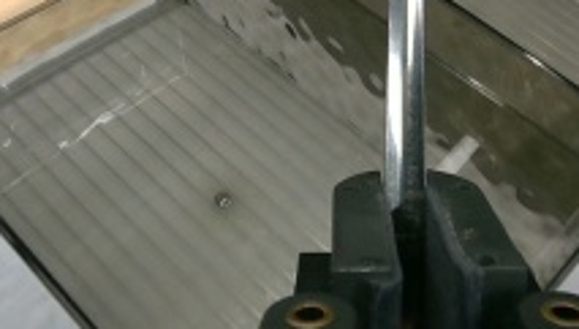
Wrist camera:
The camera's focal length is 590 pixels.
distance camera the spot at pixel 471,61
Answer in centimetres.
24.2 centimetres
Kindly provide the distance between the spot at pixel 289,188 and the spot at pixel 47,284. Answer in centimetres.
12.7 centimetres
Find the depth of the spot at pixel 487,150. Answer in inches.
9.1 inches
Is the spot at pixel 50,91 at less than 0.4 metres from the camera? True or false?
True
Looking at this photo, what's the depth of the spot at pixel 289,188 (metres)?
0.279 metres
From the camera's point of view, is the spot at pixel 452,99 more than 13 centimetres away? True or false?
True
